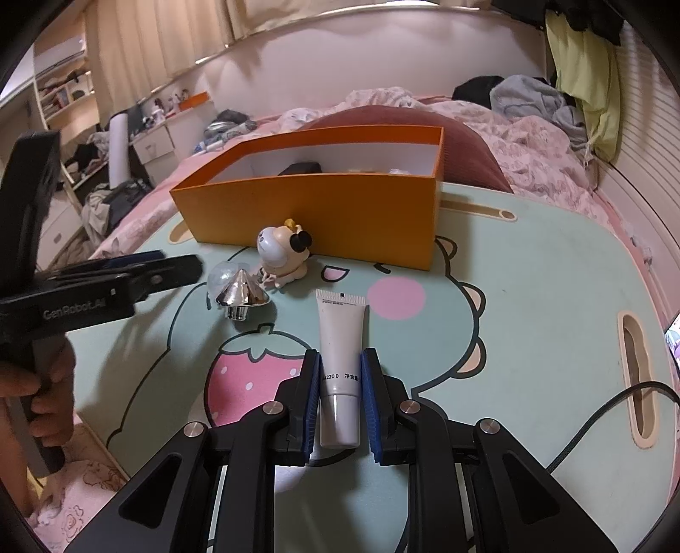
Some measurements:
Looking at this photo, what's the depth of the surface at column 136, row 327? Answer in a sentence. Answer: The camera is separated from the surface at column 136, row 327 by 0.181m.
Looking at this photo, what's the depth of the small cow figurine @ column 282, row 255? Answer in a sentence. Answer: The camera is separated from the small cow figurine @ column 282, row 255 by 0.157m.
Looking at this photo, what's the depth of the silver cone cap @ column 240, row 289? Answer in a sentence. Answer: The camera is separated from the silver cone cap @ column 240, row 289 by 0.154m.
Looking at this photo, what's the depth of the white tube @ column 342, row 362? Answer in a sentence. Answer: The camera is separated from the white tube @ column 342, row 362 by 0.112m.
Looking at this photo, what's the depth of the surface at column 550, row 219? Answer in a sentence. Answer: The camera is separated from the surface at column 550, row 219 by 0.188m.
